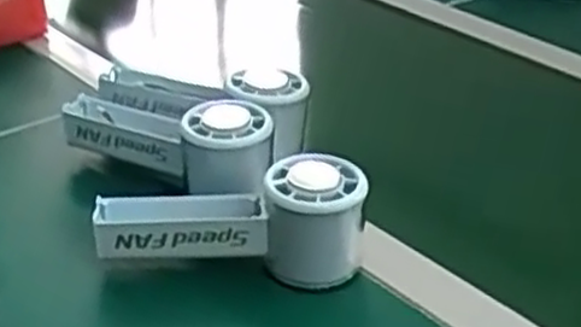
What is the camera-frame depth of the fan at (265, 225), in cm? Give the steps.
Edge pixels: (95, 198), (363, 226)
True size parallel to the image plane ≈ 15.4 cm
Size in pixels = sqrt((363 - 95)^2 + (226 - 198)^2) = 269 px
Focal length ≈ 880 px
Distance from the camera = focal length * true size / size in pixels = 880 * 15.4 / 269 = 50.4 cm
